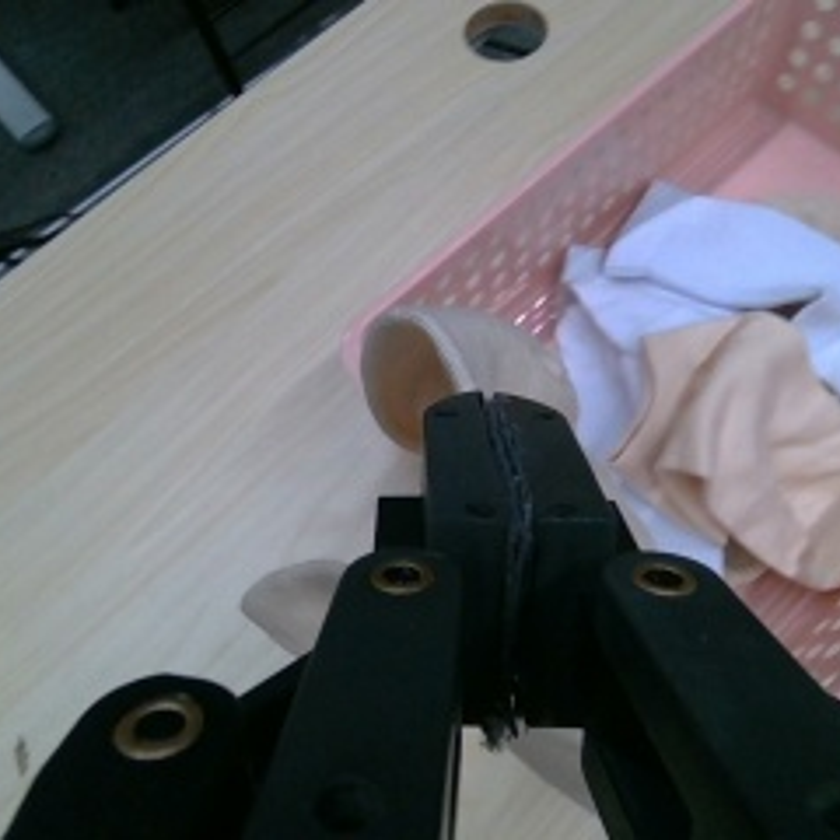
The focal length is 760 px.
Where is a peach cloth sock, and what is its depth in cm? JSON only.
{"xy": [747, 453], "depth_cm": 29.7}
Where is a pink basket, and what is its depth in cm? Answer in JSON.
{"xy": [775, 113], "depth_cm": 41.0}
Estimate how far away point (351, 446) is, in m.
0.366
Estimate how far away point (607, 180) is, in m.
0.357
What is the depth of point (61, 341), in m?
0.402
